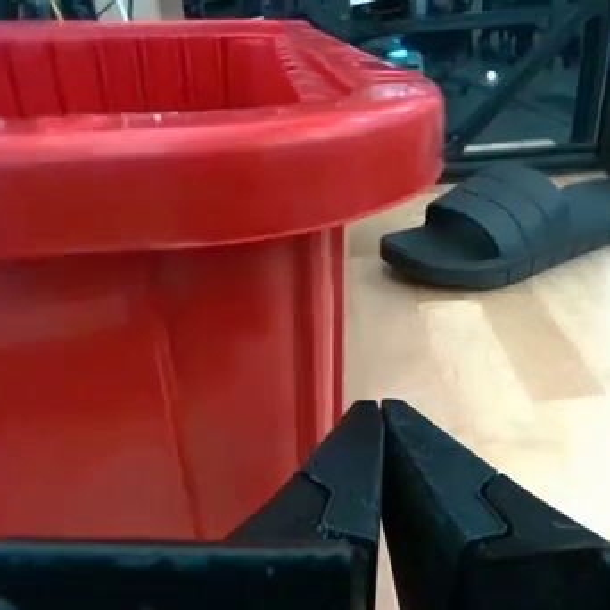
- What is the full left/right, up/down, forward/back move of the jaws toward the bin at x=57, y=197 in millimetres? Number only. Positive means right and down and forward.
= [-49, -44, -11]
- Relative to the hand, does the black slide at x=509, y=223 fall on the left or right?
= right
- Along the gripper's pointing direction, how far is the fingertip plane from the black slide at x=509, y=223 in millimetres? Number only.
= 372
